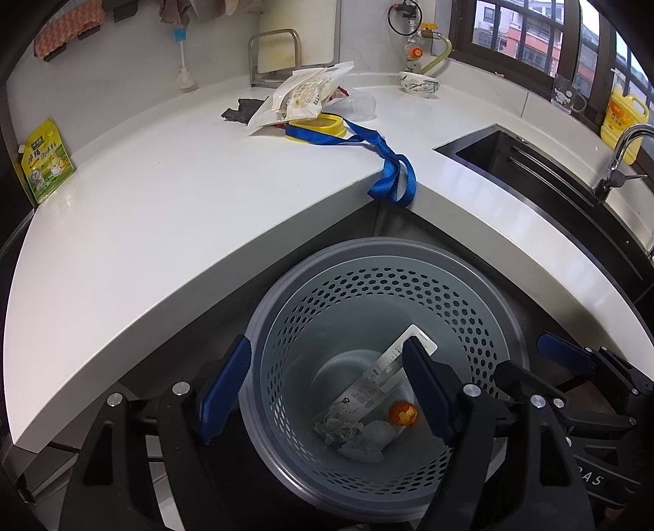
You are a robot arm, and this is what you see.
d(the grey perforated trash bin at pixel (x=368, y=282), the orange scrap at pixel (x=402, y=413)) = 184 millimetres
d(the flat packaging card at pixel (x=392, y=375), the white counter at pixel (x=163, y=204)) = 346 millimetres
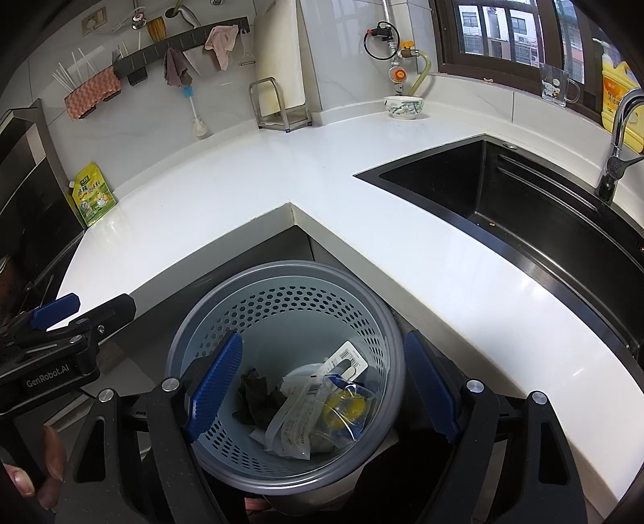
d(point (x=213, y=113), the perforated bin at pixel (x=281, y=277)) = 653 millimetres
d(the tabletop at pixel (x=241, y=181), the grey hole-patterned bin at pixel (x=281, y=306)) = 216 millimetres
